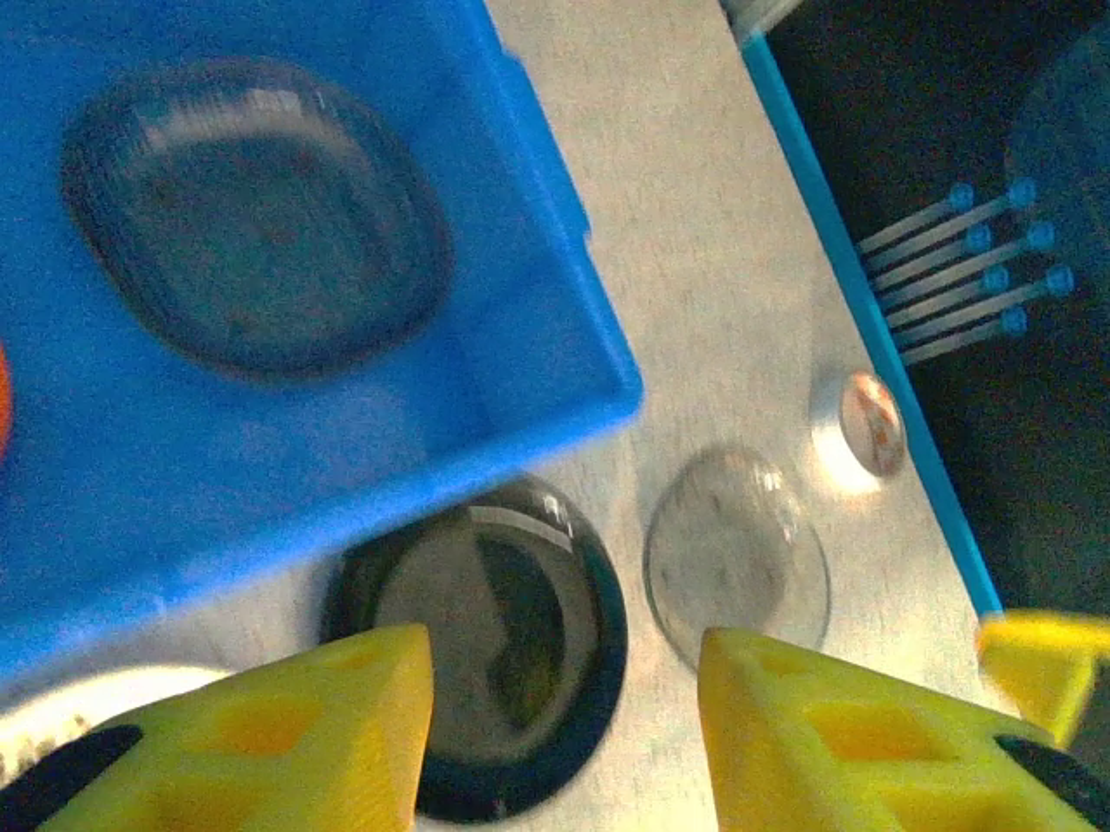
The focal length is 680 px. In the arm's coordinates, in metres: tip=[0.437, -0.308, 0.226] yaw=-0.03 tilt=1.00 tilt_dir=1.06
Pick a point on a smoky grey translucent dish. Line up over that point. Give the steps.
Smoky grey translucent dish: pixel (252, 215)
Going straight down, the gripper lands at: (248, 667)
Gap right in the image ≈ -0.031 m
Gap up in the image ≈ 0.182 m
Image right, in the arm's axes = (cos(yaw), sin(yaw)) = (cos(-0.03), sin(-0.03)) = (1.000, -0.030)
Image up, in the arm's axes = (-sin(yaw), cos(yaw)) = (0.030, 1.000)
Move = gap right × image right + gap up × image up = -0.031 × (1.000, -0.030) + 0.182 × (0.030, 1.000) = (-0.026, 0.183) m
Goal = tip + move = (0.437, -0.308) + (-0.026, 0.183) = (0.411, -0.125) m
Length of the move = √((-0.026)² + 0.183²) = 0.185 m
Lined up already (within 0.02 m)? 0.185 ≥ 0.02, so no
